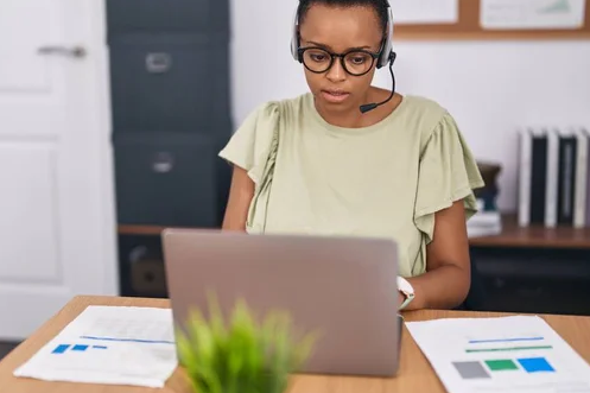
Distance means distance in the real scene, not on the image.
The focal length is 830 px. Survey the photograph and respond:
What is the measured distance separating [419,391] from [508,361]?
0.51ft

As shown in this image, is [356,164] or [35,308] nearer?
[356,164]

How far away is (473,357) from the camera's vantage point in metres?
1.19

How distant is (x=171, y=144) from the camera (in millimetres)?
2760

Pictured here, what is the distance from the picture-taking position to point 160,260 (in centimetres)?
285

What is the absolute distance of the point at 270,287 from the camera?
41.2 inches

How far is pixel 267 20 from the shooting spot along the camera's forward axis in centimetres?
296

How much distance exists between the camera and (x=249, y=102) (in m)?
3.02

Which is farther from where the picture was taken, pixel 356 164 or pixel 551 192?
pixel 551 192

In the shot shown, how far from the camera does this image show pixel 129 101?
2.77 meters

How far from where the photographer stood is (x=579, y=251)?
8.53ft

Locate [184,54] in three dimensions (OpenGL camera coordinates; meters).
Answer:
(-0.37, 0.47, -2.72)

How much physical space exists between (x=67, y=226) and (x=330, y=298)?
230cm

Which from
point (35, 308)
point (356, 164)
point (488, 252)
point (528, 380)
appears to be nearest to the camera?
point (528, 380)

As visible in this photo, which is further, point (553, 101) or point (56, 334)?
point (553, 101)

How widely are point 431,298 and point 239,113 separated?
1.67 m

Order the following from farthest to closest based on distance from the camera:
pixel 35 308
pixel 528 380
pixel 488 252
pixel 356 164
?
pixel 35 308
pixel 488 252
pixel 356 164
pixel 528 380

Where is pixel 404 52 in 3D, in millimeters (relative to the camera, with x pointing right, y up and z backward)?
(383, 504, -2906)

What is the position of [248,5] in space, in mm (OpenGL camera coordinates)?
(-166, 686, -2958)

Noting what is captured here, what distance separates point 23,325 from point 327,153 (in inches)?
78.3

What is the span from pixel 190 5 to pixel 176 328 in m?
1.77

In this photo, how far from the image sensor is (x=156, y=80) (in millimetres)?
2750

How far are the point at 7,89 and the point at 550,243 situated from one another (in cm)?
200
